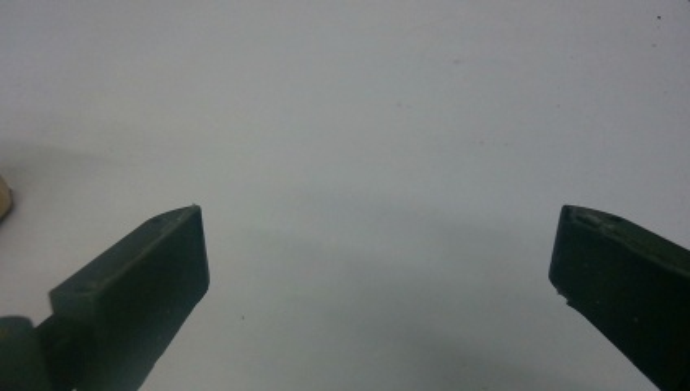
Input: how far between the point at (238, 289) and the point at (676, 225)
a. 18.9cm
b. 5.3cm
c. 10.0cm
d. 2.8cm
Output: a
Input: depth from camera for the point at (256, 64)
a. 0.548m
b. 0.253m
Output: b
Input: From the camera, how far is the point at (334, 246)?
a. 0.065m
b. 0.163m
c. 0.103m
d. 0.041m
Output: b
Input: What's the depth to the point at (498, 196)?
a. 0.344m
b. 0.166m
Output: b
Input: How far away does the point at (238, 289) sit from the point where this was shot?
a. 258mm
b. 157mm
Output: b
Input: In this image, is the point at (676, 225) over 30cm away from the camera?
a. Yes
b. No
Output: b
